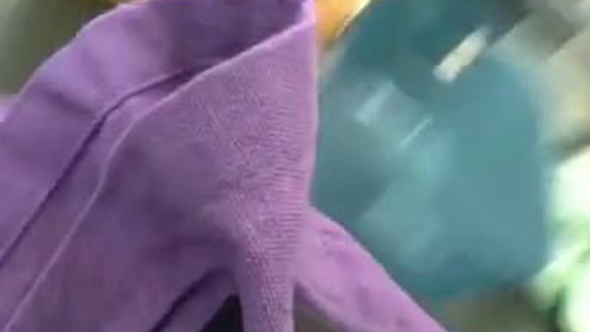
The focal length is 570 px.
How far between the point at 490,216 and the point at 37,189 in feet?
1.398

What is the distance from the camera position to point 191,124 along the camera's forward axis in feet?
0.296

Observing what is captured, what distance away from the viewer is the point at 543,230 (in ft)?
1.373

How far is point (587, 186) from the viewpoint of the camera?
2.141ft

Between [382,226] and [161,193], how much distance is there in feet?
0.930

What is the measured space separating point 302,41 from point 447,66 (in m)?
0.513

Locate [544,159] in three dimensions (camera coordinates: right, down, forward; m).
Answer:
(0.192, -0.003, 0.482)

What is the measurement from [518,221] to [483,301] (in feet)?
0.343

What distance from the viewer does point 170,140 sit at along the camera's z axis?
0.091 metres

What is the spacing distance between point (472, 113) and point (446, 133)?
0.101 feet

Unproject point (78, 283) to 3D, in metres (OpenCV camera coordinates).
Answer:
(-0.040, 0.022, 0.100)

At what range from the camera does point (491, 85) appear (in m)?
0.565

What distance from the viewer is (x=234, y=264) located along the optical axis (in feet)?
0.288

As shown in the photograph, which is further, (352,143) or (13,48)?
(13,48)

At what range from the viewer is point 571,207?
0.625m

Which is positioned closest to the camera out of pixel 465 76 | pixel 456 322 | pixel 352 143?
pixel 352 143

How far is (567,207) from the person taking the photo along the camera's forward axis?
62.6 cm

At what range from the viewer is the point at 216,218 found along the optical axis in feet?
0.293

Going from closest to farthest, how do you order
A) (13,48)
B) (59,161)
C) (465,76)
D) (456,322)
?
(59,161) → (13,48) → (456,322) → (465,76)

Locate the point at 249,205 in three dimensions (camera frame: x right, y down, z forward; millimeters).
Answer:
(-7, 6, 89)

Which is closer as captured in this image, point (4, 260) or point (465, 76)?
point (4, 260)

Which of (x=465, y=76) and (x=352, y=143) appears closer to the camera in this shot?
(x=352, y=143)
